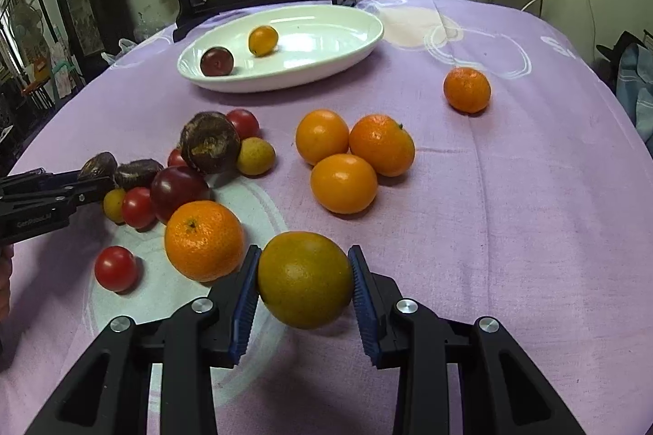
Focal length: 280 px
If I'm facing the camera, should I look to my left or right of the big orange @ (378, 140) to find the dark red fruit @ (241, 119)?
right
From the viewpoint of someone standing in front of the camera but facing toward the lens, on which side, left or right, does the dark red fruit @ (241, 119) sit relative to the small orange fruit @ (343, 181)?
right
